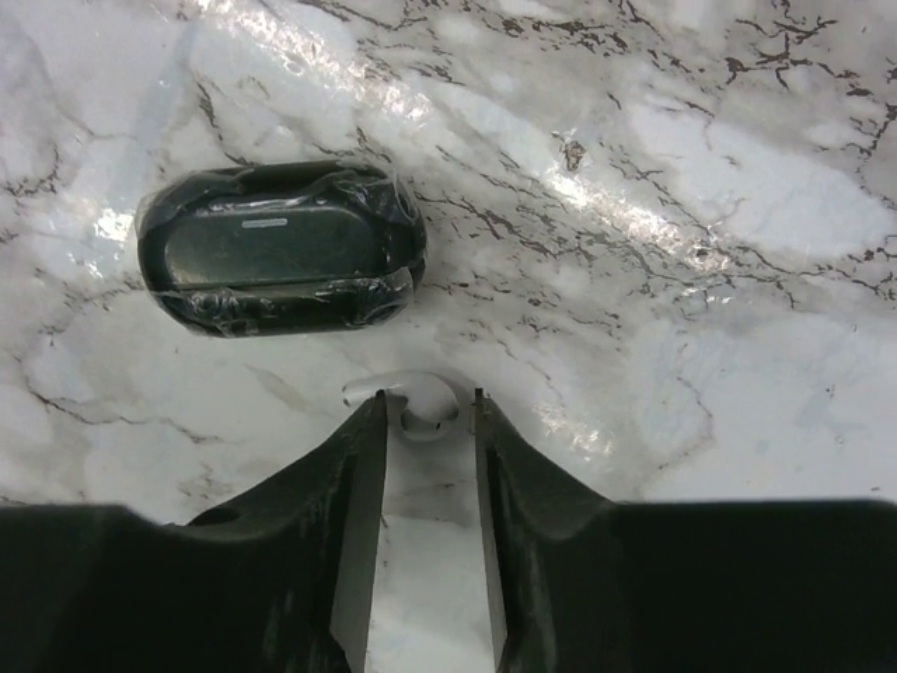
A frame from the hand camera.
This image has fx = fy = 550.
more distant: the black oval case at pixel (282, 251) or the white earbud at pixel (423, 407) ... the white earbud
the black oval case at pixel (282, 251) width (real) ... 38 mm
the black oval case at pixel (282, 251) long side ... 65 mm
